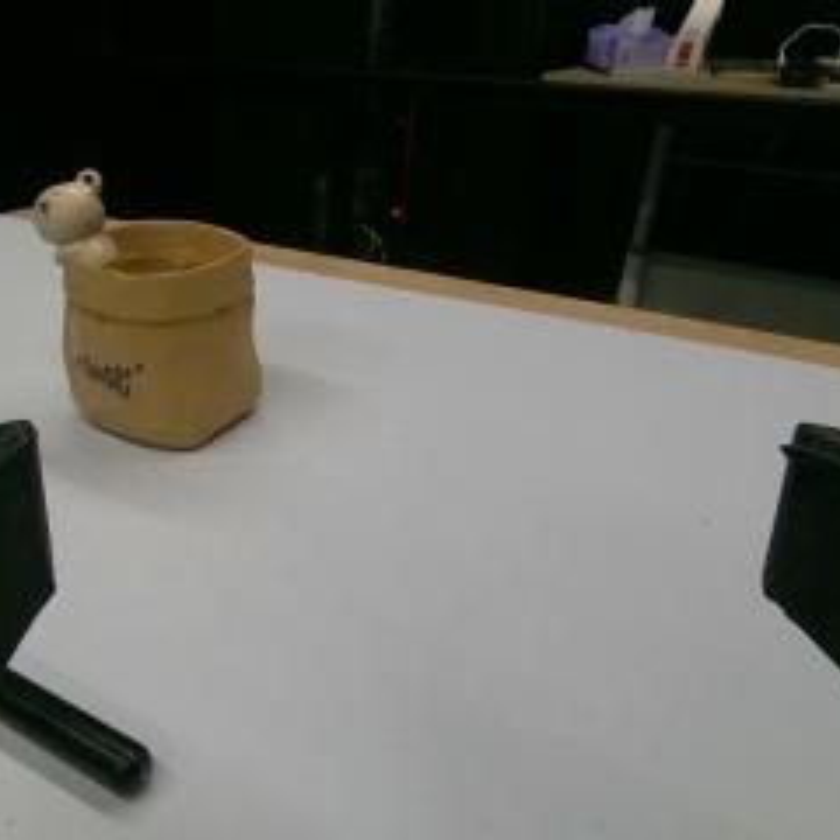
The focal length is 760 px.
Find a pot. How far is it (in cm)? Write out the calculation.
Position in the image: (162, 334)
Opposite edges: (64, 336), (253, 336)
Size in the image = 253 - 64 = 189 px
Physical size: about 7.7 cm
Depth = focal length * physical size / size in the image = 760 * 7.7 / 189 = 31.0 cm
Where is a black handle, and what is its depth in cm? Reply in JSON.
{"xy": [71, 733], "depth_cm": 18.1}
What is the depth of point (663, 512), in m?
0.28
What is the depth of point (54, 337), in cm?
42.2
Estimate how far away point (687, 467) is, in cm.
30.5
